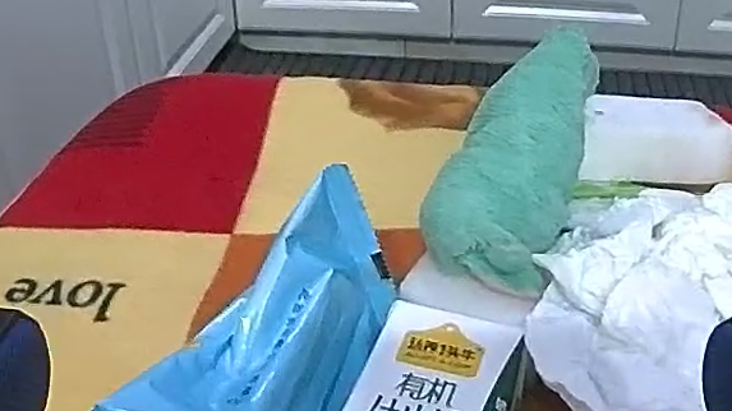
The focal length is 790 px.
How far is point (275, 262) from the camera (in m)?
0.229
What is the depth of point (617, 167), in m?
0.349
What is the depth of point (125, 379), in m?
0.280
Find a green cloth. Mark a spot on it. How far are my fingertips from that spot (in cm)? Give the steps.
Where the fingertips would meet: pixel (375, 313), depth: about 13.1 cm
Green cloth: pixel (497, 203), depth: about 27.5 cm
Ahead = object depth - fingertip depth = 27.5 - 13.1 = 14.4 cm
Right of the fingertips: about 4.3 cm
Down from the fingertips: about -0.1 cm
Straight-line distance = sqrt(ahead^2 + right^2 + down^2) = sqrt(14.4^2 + 4.3^2 + (-0.1)^2) = 15.0 cm
